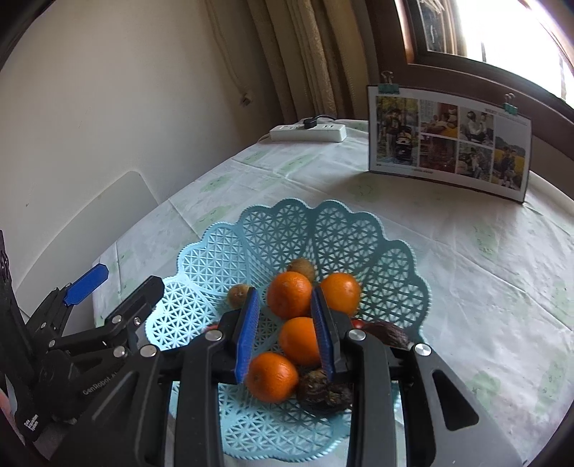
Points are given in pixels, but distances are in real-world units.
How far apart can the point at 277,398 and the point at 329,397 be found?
37 mm

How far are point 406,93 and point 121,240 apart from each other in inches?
23.40

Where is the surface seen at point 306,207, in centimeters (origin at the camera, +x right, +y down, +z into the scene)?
(2.1, -2.9, 21.6)

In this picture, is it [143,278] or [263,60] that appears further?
[263,60]

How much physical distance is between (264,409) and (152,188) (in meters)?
0.758

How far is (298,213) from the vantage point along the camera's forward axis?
0.221 m

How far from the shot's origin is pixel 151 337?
144 millimetres

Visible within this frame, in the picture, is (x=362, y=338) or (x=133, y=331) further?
(x=133, y=331)

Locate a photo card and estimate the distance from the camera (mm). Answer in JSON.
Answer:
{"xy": [448, 144], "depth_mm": 242}

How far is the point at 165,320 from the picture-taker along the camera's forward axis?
166mm

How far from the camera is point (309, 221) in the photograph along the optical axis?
21.9 cm

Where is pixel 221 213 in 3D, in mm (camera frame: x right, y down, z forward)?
(-101, -37, 338)

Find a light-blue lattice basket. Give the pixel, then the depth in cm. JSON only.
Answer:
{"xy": [287, 230], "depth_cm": 22.8}

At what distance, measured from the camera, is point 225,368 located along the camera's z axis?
0.209 ft

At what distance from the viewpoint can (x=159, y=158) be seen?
0.631 m

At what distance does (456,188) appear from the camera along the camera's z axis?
25.9 centimetres

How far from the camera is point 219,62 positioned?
589mm

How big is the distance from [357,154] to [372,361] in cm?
39.7

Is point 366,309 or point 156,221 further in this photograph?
point 156,221
